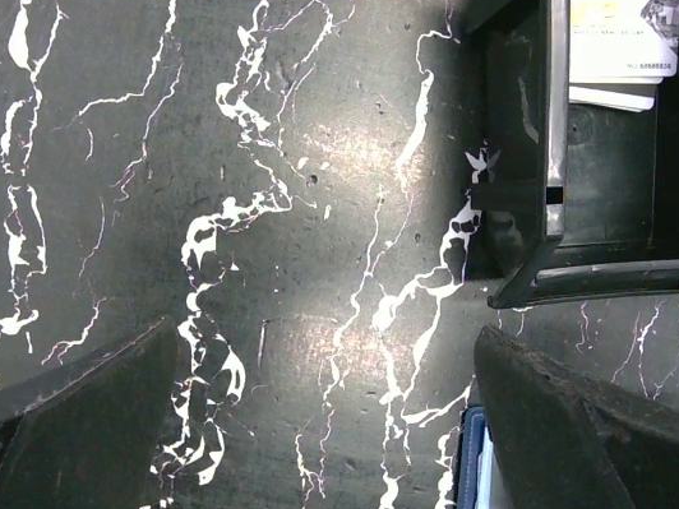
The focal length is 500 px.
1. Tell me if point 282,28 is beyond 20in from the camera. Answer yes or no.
No.
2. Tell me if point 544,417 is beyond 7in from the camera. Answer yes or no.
No.
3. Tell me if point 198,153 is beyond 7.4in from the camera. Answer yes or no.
Yes.
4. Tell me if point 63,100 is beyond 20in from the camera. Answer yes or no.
No.
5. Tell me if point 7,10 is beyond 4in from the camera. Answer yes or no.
Yes.
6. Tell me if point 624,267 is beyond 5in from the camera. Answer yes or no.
Yes.
